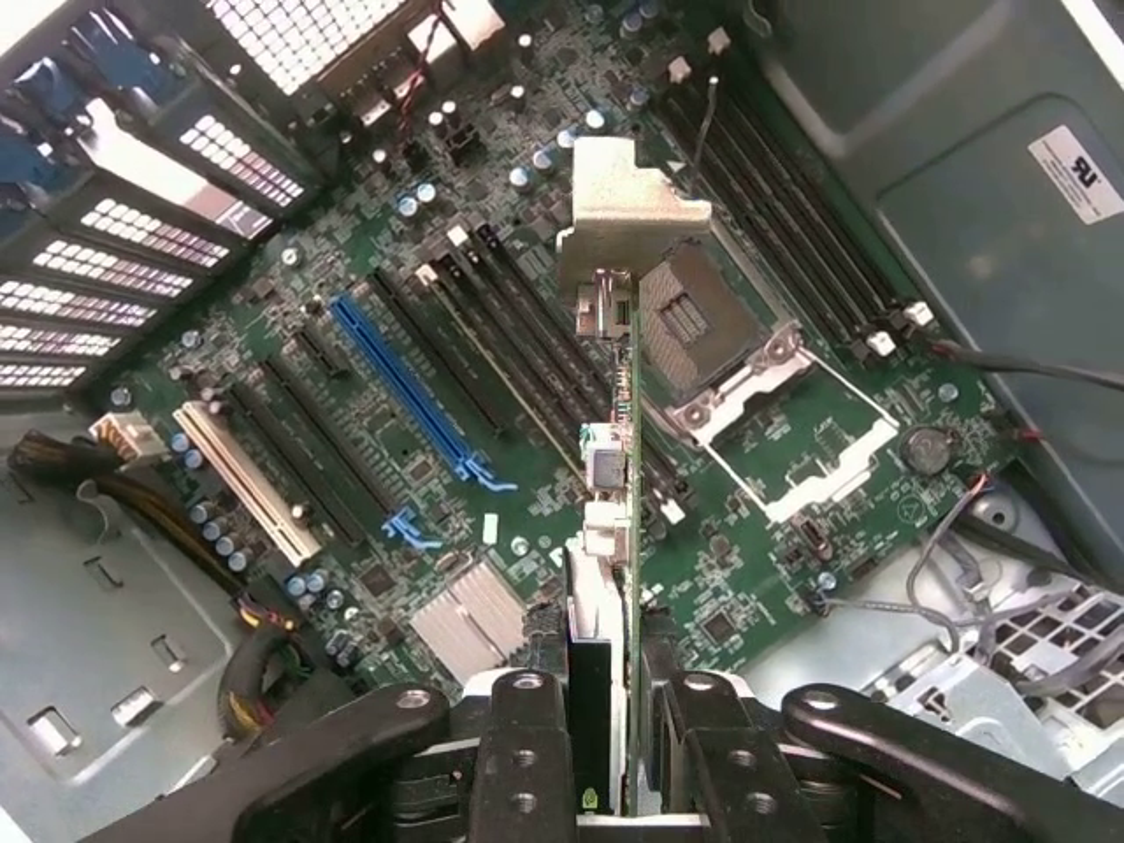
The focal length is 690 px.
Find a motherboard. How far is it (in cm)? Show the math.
Position in the image: (373, 408)
Opposite edges: (294, 601), (833, 179)
Span in the image = √((833 - 294)² + (601 - 179)²) = 685 px
Actual span ≈ 30.7 cm
Distance = focal length × actual span / span in the image = 690 × 30.7 / 685 = 30.9 cm
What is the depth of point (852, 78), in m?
0.260
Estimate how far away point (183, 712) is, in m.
0.244
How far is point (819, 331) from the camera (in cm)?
30.8
